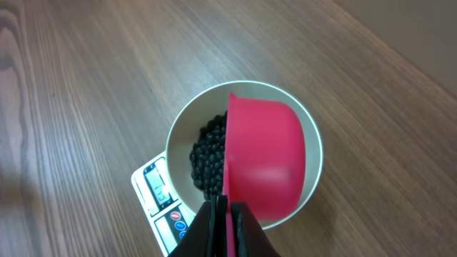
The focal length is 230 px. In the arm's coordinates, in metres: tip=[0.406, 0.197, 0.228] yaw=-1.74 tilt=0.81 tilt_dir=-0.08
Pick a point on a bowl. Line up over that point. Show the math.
Bowl: pixel (184, 128)
Going straight down, the gripper lands at: (225, 213)
Error right in the image ≈ -0.066 m
Error up in the image ≈ 0.101 m
Image right, in the arm's axes = (cos(yaw), sin(yaw)) = (cos(-1.74), sin(-1.74)) = (-0.168, -0.986)
Image up, in the arm's axes = (-sin(yaw), cos(yaw)) = (0.986, -0.168)
Move = error right * image right + error up * image up = -0.066 * (-0.168, -0.986) + 0.101 * (0.986, -0.168) = (0.111, 0.048) m
New position = tip + move = (0.406, 0.197) + (0.111, 0.048) = (0.517, 0.245) m
Distance to move = sqrt(0.111^2 + 0.048^2) = 0.121 m
Lined up before moving (within 0.02 m)? 0.121 >= 0.02, so no
